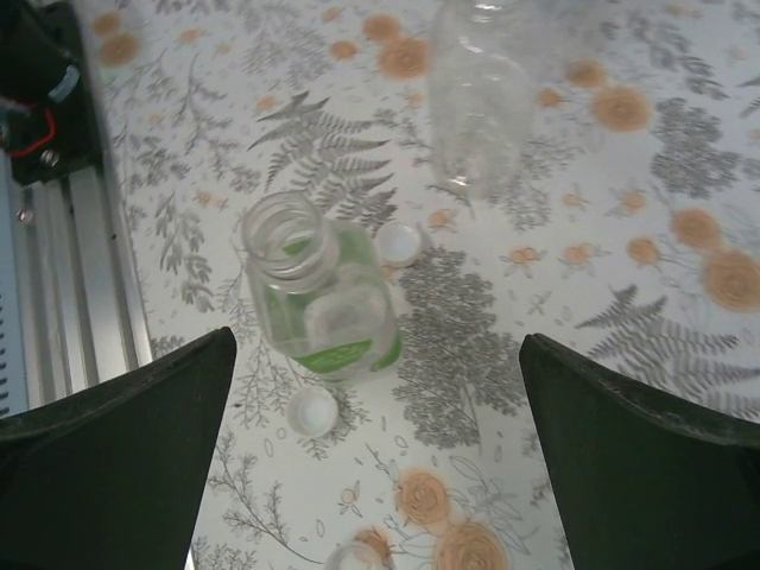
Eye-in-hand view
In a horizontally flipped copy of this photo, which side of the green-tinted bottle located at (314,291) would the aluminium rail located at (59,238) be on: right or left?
right
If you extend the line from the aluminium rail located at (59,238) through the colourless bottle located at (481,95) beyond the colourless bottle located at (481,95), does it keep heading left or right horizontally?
right
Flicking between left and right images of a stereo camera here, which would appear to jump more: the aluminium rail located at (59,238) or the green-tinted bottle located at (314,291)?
the green-tinted bottle
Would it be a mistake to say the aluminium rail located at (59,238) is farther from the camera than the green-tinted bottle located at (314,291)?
no
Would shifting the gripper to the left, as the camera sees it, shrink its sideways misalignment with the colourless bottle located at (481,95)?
no
